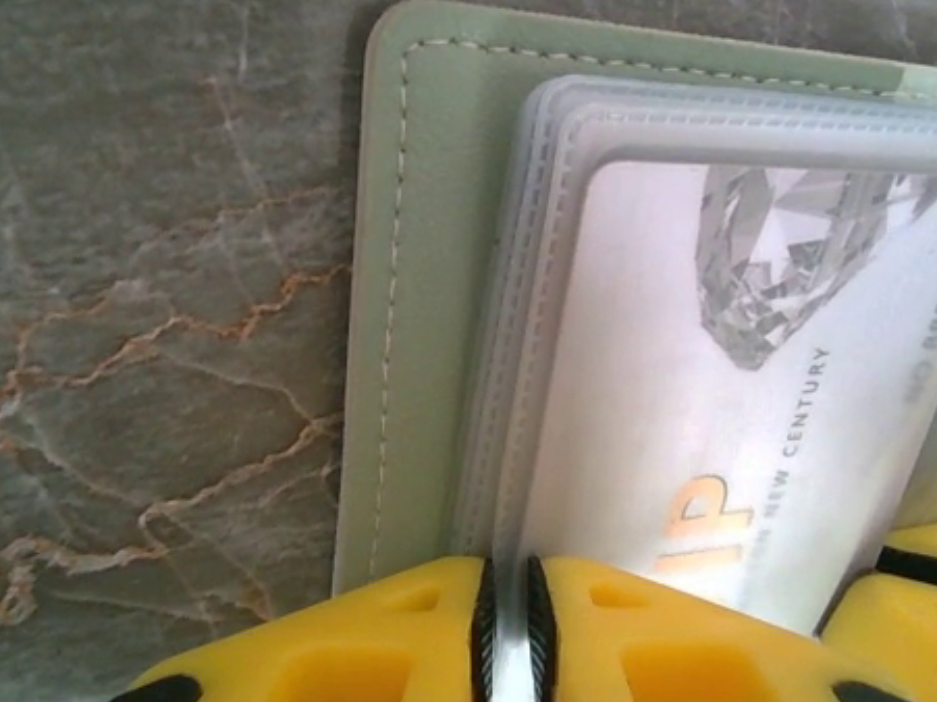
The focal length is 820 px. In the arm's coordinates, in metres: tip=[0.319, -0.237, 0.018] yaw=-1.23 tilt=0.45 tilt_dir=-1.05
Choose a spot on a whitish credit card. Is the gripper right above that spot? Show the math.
Whitish credit card: at (763, 393)
Where the gripper would land: (513, 593)
Gap right in the image ≈ 0.029 m
Gap up in the image ≈ 0.022 m
Image right, in the arm's axes = (cos(yaw), sin(yaw)) = (cos(-1.23), sin(-1.23)) = (0.334, -0.942)
Image up, in the arm's axes = (-sin(yaw), cos(yaw)) = (0.942, 0.334)
Move = gap right × image right + gap up × image up = 0.029 × (0.334, -0.942) + 0.022 × (0.942, 0.334) = (0.030, -0.020) m
New position = tip + move = (0.319, -0.237) + (0.030, -0.020) = (0.349, -0.257) m
Distance to move = √(0.030² + (-0.020)²) = 0.036 m
Lined up (within 0.02 m)? 0.036 ≥ 0.02, so no
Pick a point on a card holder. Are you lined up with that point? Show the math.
Card holder: at (412, 310)
Where the gripper would land: (513, 593)
Gap right in the image ≈ -0.008 m
Gap up in the image ≈ 0.034 m
Image right, in the arm's axes = (cos(yaw), sin(yaw)) = (cos(-1.23), sin(-1.23)) = (0.334, -0.942)
Image up, in the arm's axes = (-sin(yaw), cos(yaw)) = (0.942, 0.334)
Move = gap right × image right + gap up × image up = -0.008 × (0.334, -0.942) + 0.034 × (0.942, 0.334) = (0.029, 0.019) m
New position = tip + move = (0.319, -0.237) + (0.029, 0.019) = (0.348, -0.218) m
Distance to move = √(0.029² + 0.019²) = 0.035 m
Lined up (within 0.02 m)? 0.035 ≥ 0.02, so no
